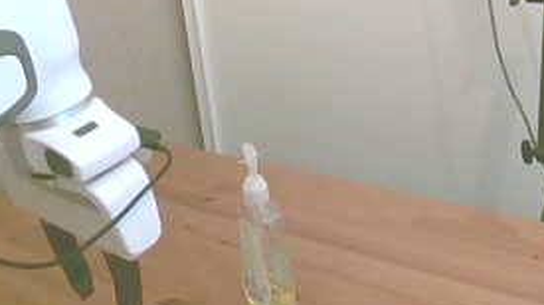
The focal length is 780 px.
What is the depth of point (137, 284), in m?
0.71
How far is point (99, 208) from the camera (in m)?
0.65
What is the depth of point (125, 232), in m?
0.63
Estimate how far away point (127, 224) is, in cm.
62.8
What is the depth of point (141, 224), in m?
0.64
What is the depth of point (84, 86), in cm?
65.8
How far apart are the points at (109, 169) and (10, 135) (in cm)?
8.9
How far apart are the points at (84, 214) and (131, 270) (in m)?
0.07
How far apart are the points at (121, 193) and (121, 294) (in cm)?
12.6
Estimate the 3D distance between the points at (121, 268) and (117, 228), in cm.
7.5
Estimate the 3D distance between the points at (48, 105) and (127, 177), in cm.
8.6
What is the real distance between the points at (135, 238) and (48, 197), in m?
0.12
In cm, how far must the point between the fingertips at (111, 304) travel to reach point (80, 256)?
5.5
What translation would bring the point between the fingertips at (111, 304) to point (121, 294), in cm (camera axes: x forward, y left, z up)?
-5.3, -1.7, 2.6
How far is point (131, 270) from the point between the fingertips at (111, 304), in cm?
7.7
